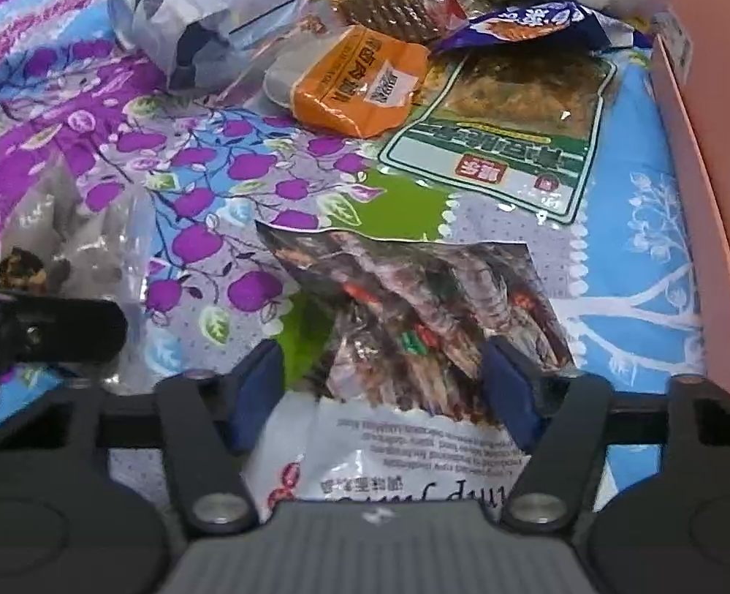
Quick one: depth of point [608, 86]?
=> 29.6 cm.
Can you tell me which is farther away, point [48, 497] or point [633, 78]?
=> Point [633, 78].
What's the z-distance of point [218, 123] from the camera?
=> 28.3 cm.
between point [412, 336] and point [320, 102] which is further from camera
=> Point [320, 102].
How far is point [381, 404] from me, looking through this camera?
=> 13.6 cm.
